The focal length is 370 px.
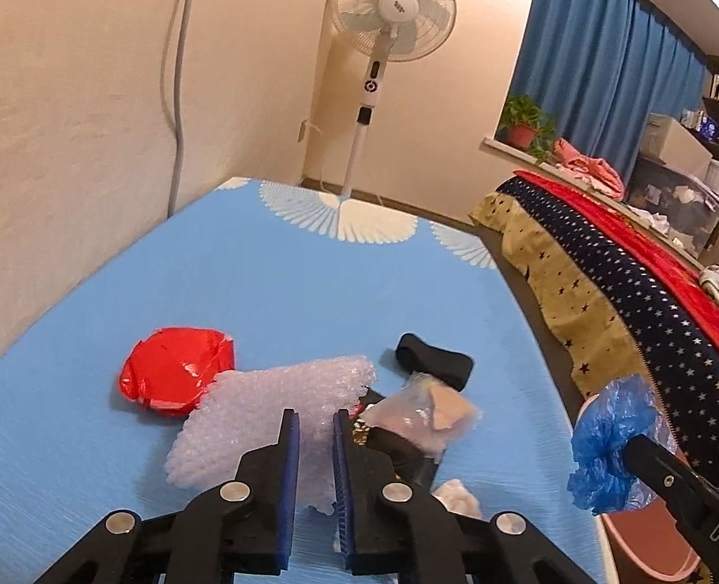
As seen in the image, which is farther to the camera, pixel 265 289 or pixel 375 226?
pixel 375 226

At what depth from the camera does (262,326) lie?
30.4cm

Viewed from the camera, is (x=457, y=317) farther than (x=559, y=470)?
Yes

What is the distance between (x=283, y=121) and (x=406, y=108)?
72.6cm

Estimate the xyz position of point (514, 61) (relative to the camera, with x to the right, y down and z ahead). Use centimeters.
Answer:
(70.4, -102.2, 131.4)

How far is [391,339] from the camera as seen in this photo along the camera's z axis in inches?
13.42

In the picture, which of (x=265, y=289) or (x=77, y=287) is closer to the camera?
(x=77, y=287)

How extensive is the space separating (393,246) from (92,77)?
0.43 metres

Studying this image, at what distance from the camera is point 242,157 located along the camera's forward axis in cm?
66.7

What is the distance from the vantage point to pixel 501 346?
378mm

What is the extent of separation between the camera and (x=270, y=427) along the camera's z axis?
5.32 inches

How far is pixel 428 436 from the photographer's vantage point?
224 mm

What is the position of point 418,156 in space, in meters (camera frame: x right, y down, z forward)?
(0.269, -0.598, 1.560)

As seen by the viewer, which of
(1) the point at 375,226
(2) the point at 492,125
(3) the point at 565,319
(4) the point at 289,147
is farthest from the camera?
(2) the point at 492,125

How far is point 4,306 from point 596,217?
3.231 feet

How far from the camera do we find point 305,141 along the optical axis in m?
1.41

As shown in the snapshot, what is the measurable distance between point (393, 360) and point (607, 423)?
19.2 cm

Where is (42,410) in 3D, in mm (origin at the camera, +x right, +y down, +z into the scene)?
(-199, 71, 163)

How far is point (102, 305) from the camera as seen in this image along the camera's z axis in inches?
10.01

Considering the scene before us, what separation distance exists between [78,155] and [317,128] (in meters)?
1.40

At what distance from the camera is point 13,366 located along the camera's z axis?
0.17 metres

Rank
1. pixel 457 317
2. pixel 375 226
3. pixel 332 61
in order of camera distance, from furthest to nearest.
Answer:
1. pixel 332 61
2. pixel 375 226
3. pixel 457 317

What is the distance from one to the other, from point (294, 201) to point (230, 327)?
33.6 cm
